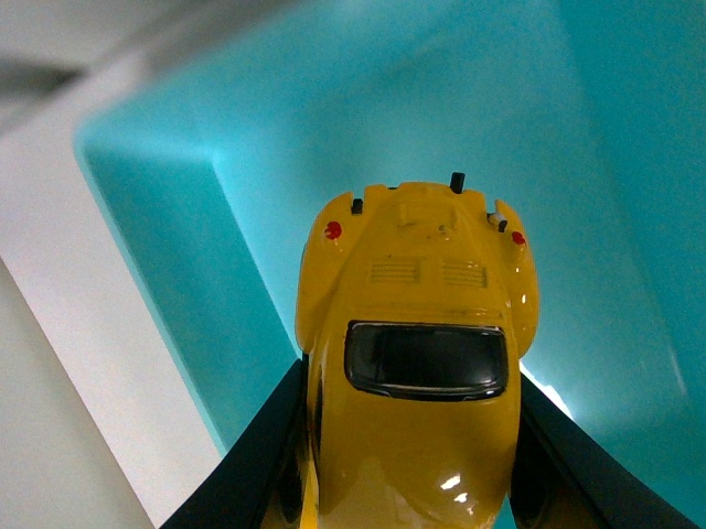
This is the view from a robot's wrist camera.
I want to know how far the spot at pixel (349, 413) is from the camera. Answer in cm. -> 6.9
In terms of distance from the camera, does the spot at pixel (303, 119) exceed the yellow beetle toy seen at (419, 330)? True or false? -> true
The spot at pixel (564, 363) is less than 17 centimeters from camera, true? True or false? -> false
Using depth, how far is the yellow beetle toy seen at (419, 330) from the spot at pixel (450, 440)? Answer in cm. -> 1.8
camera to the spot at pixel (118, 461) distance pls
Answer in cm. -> 35.7
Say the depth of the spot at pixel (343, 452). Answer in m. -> 0.070
